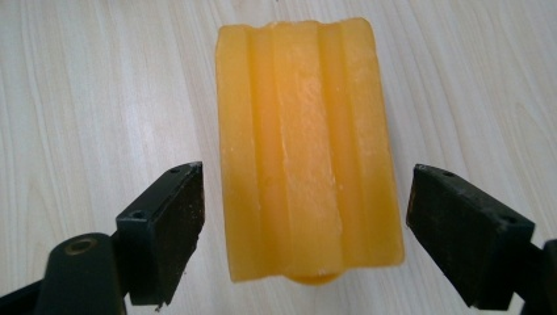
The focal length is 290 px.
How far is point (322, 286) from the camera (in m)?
0.191
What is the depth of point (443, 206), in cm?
8.0
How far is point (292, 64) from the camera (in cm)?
12.0
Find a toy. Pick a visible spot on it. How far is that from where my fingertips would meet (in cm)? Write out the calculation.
Where the fingertips would meet: pixel (300, 173), depth ≈ 11.2 cm
Toy: pixel (305, 143), depth ≈ 11.6 cm
Forward = object depth − fingertip depth = 11.6 − 11.2 = 0.4 cm
Right of the fingertips ≈ 0.2 cm
Down from the fingertips ≈ -1.2 cm
Total distance = √(forward² + right² + down²) = √(0.4² + 0.2² + (-1.2)²) = 1.3 cm
